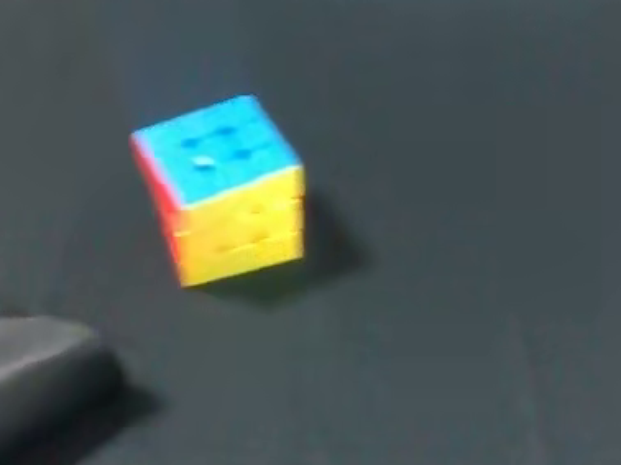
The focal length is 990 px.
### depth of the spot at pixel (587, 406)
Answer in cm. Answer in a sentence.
The camera is separated from the spot at pixel (587, 406) by 41.2 centimetres.

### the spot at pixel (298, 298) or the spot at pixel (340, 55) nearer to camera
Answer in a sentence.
Comparing how far the spot at pixel (298, 298) and the spot at pixel (340, 55) are from the camera, the nearer is the spot at pixel (298, 298).

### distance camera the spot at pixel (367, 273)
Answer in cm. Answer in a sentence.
The camera's distance to the spot at pixel (367, 273) comes out to 47.4 centimetres.

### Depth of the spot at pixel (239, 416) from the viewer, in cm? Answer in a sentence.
Measured from the camera, the spot at pixel (239, 416) is 41.7 centimetres away.

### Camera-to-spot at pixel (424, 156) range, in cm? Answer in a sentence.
In camera coordinates, the spot at pixel (424, 156) has a depth of 53.7 centimetres.

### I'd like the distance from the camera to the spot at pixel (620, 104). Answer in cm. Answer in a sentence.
From the viewpoint of this photo, the spot at pixel (620, 104) is 56.4 centimetres away.

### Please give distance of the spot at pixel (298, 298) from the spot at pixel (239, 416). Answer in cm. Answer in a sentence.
The actual distance between the spot at pixel (298, 298) and the spot at pixel (239, 416) is close to 7.1 centimetres.

